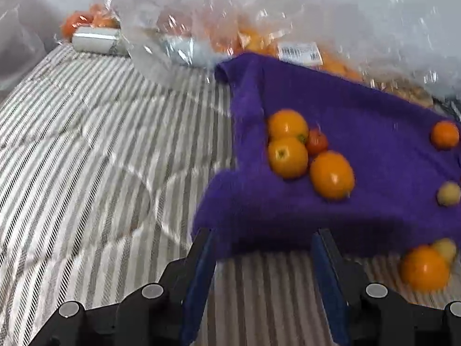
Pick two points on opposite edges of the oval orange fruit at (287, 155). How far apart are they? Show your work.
True size: about 2.8 cm
Endpoints: (284, 138), (292, 178)
Size in pixels = sqrt((292 - 284)^2 + (178 - 138)^2) = 41 px
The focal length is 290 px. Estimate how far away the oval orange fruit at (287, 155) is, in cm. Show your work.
Distance from the camera = focal length * true size / size in pixels = 290 * 2.8 / 41 = 19.8 cm
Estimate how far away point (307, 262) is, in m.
0.172
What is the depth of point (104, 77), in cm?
25.0
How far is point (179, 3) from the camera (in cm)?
29.3
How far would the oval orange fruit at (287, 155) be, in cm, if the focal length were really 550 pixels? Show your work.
Distance from the camera = focal length * true size / size in pixels = 550 * 2.8 / 41 = 37.6 cm
